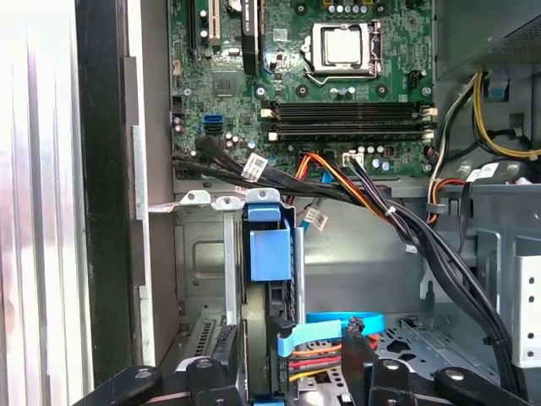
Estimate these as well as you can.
> Going by depth from the camera, is the spot at pixel (128, 328) the nearer one relative to the spot at pixel (421, 359)?
yes
> Roughly how far is the spot at pixel (128, 328) from the spot at pixel (356, 106) in the actual scene?
25.7 cm
> What's the camera depth reading for the spot at pixel (356, 106)?
30.6 cm
> What is the distance between the spot at pixel (319, 57) and the spot at pixel (125, 311), measured point to point?
26.3 cm
> How far off is the spot at pixel (148, 263) from whoever took this picture?
16.1 cm
> Camera-to-spot at pixel (125, 311) range?
15.3 cm
